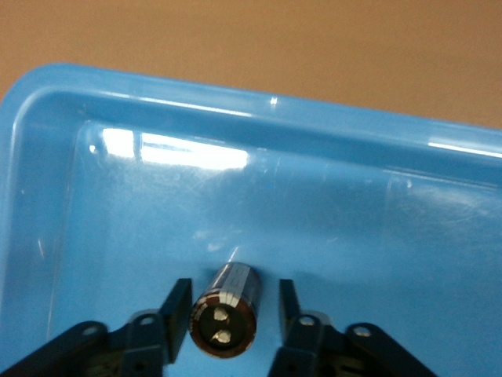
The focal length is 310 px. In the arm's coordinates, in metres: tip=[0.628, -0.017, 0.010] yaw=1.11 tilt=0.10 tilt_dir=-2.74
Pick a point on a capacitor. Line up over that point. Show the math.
Capacitor: pixel (228, 311)
Where the gripper would land: (234, 306)
Error right in the image ≈ 0.004 m
Error up in the image ≈ 0.013 m
Image right, in the arm's axes = (cos(yaw), sin(yaw)) = (cos(1.11), sin(1.11)) = (0.445, 0.896)
Image up, in the arm's axes = (-sin(yaw), cos(yaw)) = (-0.896, 0.445)
Move = error right × image right + error up × image up = 0.004 × (0.445, 0.896) + 0.013 × (-0.896, 0.445) = (-0.010, 0.009) m
Goal = tip + move = (0.628, -0.017) + (-0.010, 0.009) = (0.618, -0.008) m
Distance to move = √((-0.010)² + 0.009²) = 0.013 m
Already lined up (within 0.02 m)? 0.013 < 0.02, so yes
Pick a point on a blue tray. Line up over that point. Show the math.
Blue tray: pixel (314, 197)
Where the gripper would land: (234, 306)
Error right in the image ≈ 0.045 m
Error up in the image ≈ 0.058 m
Image right, in the arm's axes = (cos(yaw), sin(yaw)) = (cos(1.11), sin(1.11)) = (0.445, 0.896)
Image up, in the arm's axes = (-sin(yaw), cos(yaw)) = (-0.896, 0.445)
Move = error right × image right + error up × image up = 0.045 × (0.445, 0.896) + 0.058 × (-0.896, 0.445) = (-0.032, 0.066) m
Goal = tip + move = (0.628, -0.017) + (-0.032, 0.066) = (0.596, 0.049) m
Distance to move = √((-0.032)² + 0.066²) = 0.073 m
Already lined up (within 0.02 m)? 0.073 ≥ 0.02, so no
